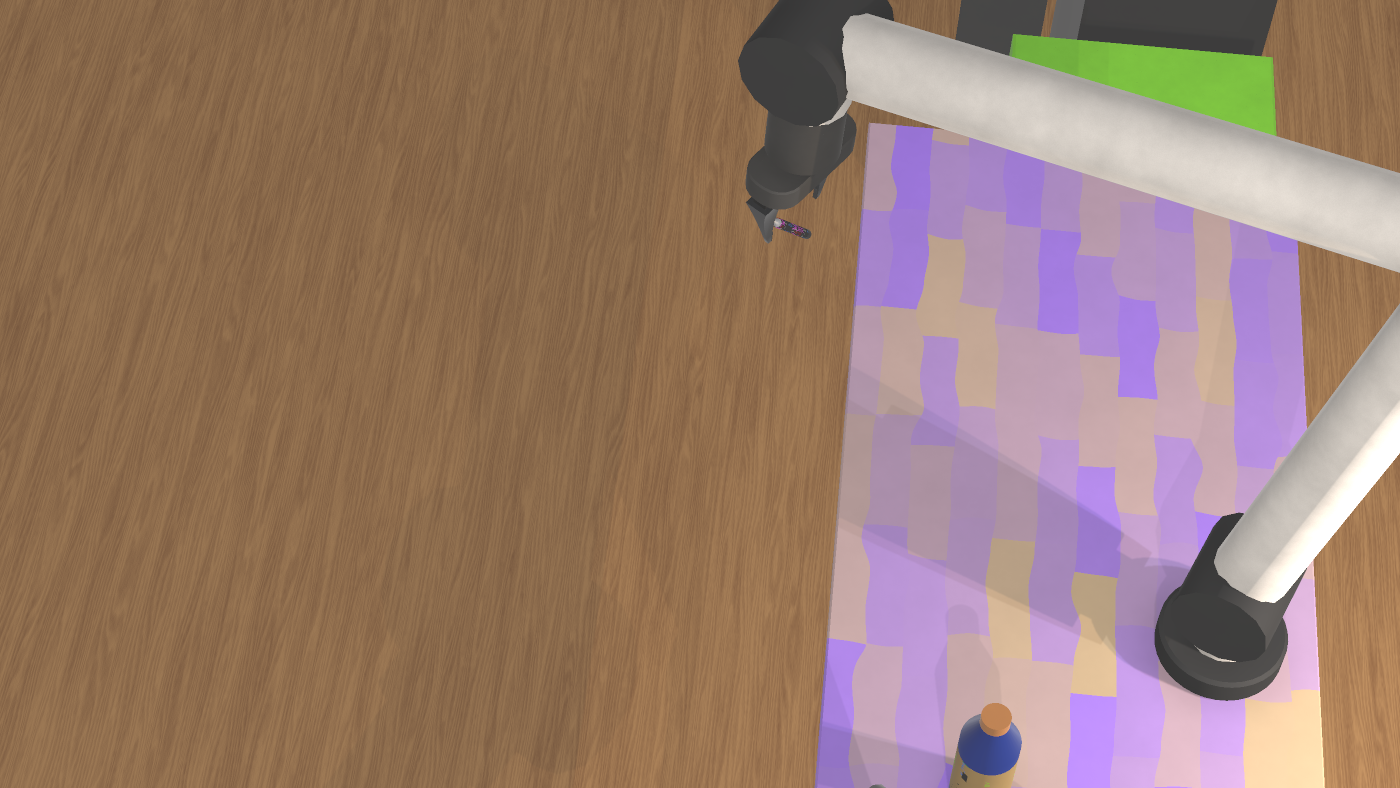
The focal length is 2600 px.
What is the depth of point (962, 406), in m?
2.95
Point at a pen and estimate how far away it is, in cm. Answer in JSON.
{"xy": [792, 228], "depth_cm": 261.6}
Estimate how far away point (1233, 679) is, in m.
2.71
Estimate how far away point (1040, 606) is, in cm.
279.4
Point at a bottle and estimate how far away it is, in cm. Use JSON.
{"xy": [987, 750], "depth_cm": 254.6}
